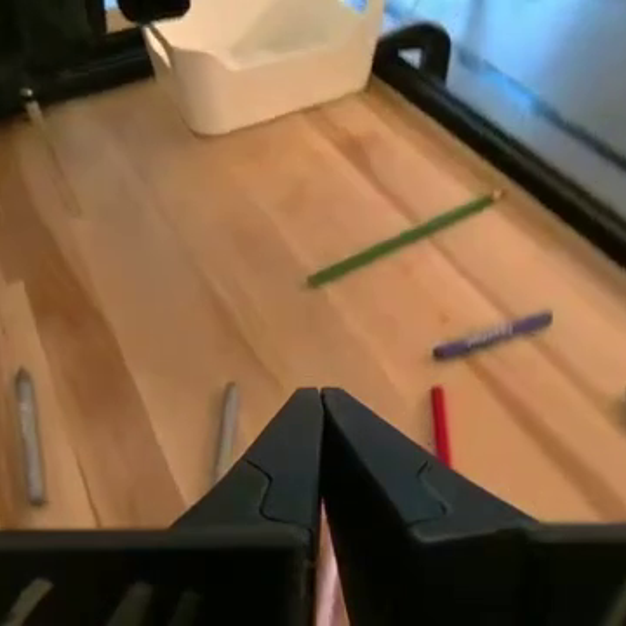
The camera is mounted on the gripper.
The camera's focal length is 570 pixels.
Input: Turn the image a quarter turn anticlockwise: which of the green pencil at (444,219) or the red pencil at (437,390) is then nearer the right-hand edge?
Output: the red pencil
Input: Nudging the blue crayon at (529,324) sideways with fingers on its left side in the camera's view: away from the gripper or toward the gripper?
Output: away from the gripper
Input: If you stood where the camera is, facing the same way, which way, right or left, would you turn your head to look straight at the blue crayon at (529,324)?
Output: right
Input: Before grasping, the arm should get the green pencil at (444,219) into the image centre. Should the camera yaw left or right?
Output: right
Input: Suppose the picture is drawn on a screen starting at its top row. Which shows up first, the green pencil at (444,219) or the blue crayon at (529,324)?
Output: the green pencil
